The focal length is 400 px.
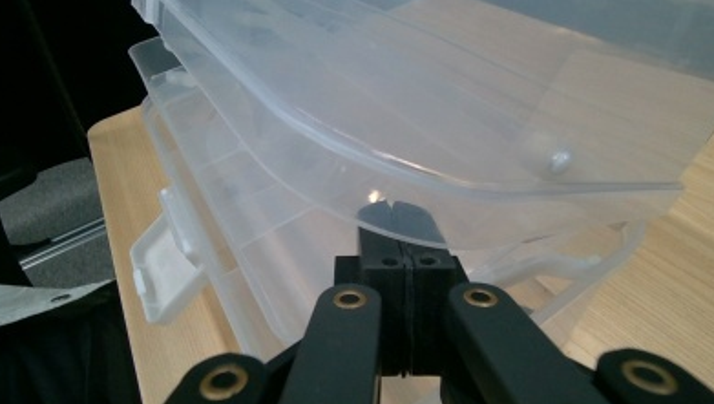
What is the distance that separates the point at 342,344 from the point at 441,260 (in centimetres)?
3.2

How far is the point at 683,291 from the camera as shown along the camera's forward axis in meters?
0.257

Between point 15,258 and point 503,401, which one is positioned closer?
point 503,401

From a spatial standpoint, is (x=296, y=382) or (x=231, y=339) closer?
(x=296, y=382)

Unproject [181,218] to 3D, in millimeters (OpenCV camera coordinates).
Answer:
(-100, 9, 227)

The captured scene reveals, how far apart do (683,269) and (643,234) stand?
3.2 cm

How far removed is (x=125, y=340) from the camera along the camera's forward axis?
0.353m

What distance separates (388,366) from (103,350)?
36.1 centimetres

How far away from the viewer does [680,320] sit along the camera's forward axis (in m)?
0.244

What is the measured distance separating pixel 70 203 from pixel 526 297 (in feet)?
5.465

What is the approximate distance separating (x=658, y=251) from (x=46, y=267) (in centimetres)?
150.8

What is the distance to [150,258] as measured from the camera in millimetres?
253

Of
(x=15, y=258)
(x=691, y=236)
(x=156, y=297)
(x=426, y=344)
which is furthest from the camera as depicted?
(x=15, y=258)

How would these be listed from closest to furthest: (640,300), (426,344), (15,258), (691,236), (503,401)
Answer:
(503,401) → (426,344) → (640,300) → (691,236) → (15,258)

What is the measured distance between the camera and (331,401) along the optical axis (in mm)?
48

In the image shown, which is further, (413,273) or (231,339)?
(231,339)

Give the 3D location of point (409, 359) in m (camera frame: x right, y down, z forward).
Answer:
(0.011, 0.031, 0.079)

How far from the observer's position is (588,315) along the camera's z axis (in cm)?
25.4

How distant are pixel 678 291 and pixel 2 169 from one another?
1.931ft

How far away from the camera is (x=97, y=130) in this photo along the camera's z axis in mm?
508

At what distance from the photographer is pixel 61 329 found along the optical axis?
1.152 feet

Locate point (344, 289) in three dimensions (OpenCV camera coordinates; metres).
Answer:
(-0.002, 0.016, 0.073)

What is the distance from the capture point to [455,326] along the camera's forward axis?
6.6 cm
